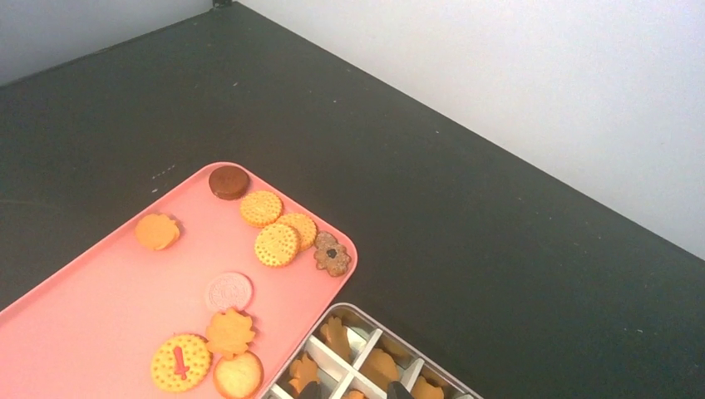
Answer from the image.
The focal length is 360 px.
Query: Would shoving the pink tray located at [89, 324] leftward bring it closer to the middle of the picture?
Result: No
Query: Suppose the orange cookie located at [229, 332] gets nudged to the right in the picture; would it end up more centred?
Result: Yes
